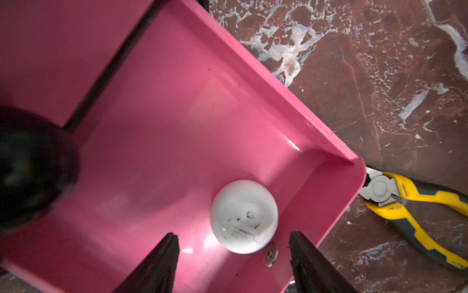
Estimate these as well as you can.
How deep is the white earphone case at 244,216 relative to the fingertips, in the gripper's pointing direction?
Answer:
17 millimeters
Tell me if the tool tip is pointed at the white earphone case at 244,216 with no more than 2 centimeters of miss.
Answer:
yes
